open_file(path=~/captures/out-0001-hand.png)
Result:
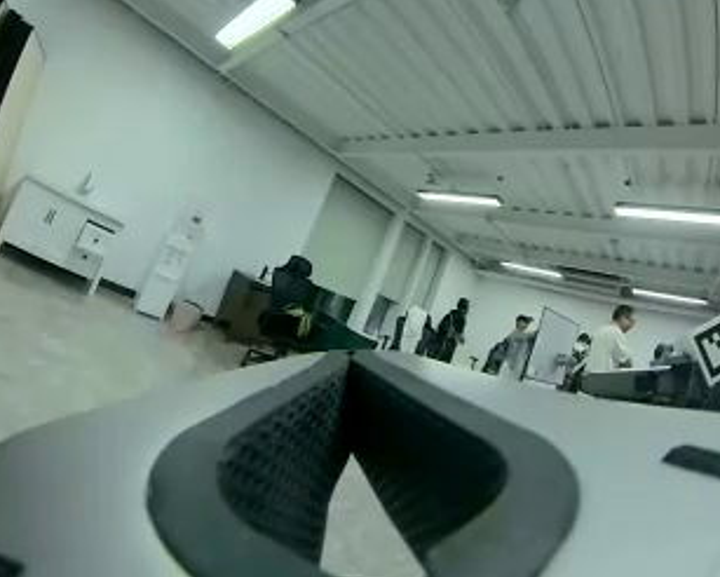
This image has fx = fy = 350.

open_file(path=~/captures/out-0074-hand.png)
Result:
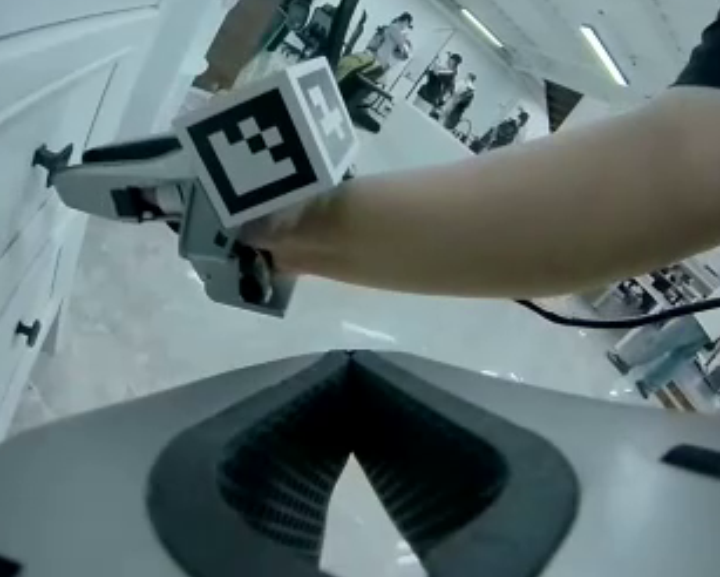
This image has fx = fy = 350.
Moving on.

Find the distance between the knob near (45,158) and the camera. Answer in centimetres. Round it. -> 18 centimeters
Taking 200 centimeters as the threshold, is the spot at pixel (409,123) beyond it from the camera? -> yes
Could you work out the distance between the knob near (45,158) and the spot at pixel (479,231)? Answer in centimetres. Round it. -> 28 centimeters
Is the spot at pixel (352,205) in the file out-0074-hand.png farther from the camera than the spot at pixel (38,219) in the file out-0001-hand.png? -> no
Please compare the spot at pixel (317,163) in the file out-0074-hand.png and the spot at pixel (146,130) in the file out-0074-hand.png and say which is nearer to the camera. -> the spot at pixel (317,163) in the file out-0074-hand.png
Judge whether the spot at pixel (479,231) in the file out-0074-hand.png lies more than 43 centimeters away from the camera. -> no
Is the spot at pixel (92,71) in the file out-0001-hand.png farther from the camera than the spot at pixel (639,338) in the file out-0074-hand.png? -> no
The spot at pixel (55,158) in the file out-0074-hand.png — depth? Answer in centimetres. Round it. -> 19 centimeters
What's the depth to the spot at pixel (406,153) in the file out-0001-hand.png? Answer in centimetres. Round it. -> 380 centimeters
